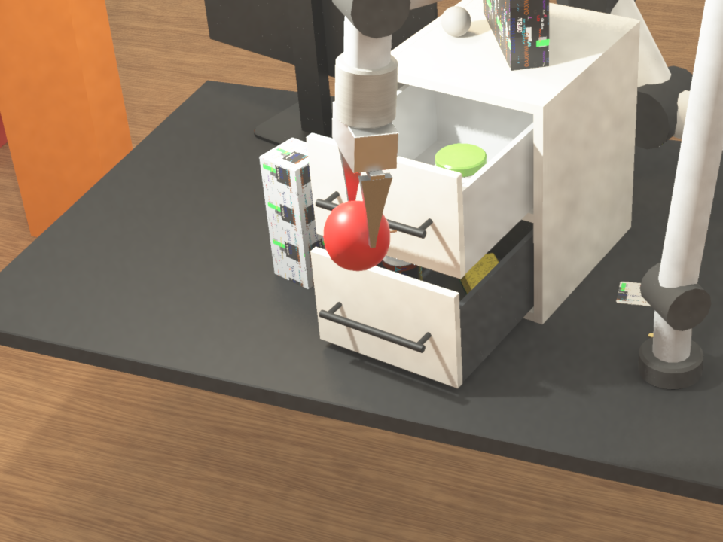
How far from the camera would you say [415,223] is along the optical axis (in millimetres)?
1730

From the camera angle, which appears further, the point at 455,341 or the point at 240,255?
the point at 240,255

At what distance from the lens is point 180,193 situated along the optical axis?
2.33 meters

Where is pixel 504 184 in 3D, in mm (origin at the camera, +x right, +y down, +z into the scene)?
(185, -112, 1771)

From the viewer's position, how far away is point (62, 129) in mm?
3324

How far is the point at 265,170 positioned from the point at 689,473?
742mm

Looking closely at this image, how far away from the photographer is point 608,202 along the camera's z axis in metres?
2.03

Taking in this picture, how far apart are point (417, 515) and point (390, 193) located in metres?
1.07

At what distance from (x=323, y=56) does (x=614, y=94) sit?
60.7cm

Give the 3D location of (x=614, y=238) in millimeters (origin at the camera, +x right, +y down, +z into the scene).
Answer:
(387, -50, 2090)

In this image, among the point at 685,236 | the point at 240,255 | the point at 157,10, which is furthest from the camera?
the point at 157,10

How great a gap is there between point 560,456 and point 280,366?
1.379 ft

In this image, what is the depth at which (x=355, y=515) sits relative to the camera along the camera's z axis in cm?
264.5

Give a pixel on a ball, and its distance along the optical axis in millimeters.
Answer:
(456, 21), 1916 millimeters

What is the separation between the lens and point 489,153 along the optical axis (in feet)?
6.53

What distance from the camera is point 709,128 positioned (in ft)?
5.29

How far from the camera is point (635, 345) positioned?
74.45 inches

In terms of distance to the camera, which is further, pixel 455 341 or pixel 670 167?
pixel 670 167
